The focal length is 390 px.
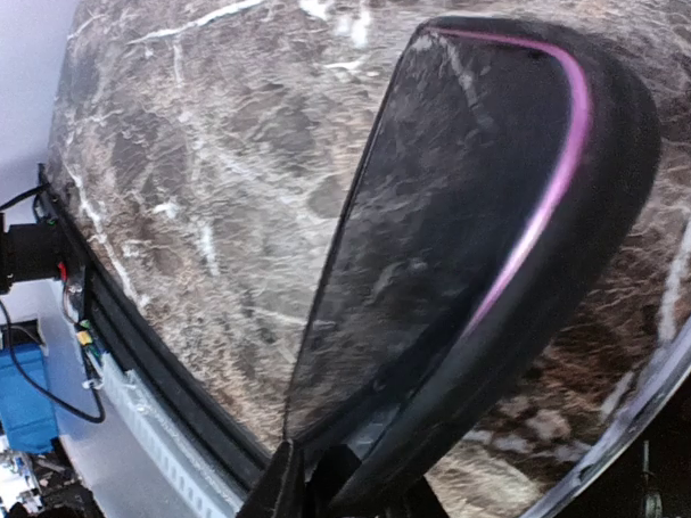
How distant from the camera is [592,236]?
0.05 meters

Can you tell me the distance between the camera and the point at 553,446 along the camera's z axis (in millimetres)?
100

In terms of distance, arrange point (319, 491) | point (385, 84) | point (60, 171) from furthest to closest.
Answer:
point (60, 171) > point (385, 84) > point (319, 491)

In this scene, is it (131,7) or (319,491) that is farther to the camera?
(131,7)

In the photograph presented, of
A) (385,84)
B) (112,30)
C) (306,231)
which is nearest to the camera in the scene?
(385,84)

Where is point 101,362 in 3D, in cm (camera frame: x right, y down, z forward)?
(-23.3, 10.0, 31.5)

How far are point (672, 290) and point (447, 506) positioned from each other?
107mm

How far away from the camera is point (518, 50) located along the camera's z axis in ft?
0.27

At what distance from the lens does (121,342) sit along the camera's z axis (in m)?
0.28

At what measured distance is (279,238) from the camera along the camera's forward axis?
0.519 ft

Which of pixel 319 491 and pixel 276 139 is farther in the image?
pixel 276 139

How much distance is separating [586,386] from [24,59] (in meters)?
0.64

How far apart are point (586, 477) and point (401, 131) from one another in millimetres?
116

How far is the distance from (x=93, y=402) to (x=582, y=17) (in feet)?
1.62

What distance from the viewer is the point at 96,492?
0.46m

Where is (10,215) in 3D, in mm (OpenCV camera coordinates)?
(-508, -66, 439)

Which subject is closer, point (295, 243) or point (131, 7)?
point (295, 243)

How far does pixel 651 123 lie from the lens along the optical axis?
77 mm

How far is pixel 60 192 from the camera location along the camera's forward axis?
0.37 metres

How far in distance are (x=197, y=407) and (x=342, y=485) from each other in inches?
6.85

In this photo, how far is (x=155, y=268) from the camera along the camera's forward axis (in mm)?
226

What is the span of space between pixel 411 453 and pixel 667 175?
93mm

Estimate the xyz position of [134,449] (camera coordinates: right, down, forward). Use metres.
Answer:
(-0.192, 0.174, 0.293)
